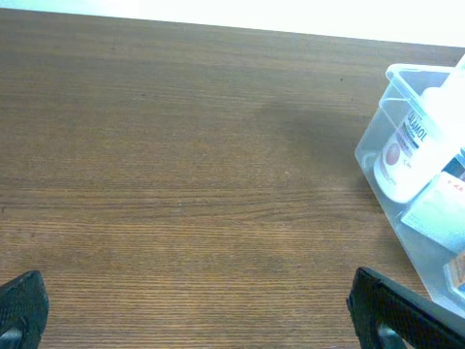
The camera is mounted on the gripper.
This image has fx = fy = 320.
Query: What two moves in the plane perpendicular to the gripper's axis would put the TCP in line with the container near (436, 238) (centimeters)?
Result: Go 17.8 cm to the right and 7.4 cm down.
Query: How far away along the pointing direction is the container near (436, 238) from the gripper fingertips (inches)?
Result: 4.7 in along the approach axis.
